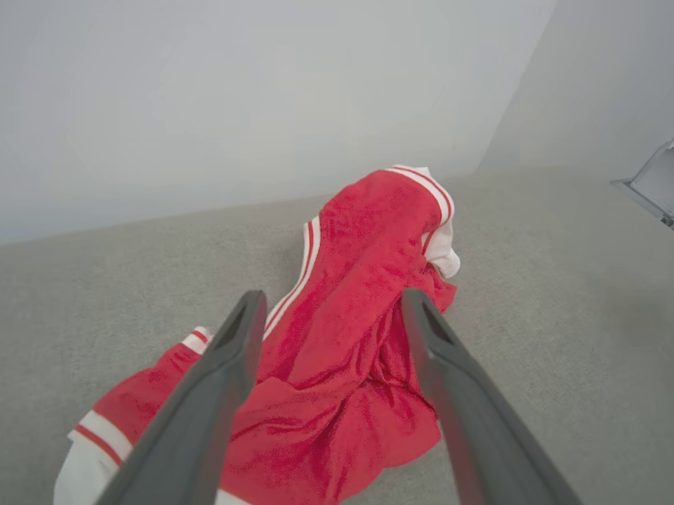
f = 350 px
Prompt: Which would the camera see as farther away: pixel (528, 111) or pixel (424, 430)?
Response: Pixel (528, 111).

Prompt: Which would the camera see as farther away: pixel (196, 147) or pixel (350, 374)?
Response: Pixel (196, 147).

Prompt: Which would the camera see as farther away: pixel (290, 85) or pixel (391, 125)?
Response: Pixel (391, 125).

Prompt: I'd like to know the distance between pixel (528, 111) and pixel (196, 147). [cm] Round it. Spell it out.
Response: Seventy-eight centimetres.

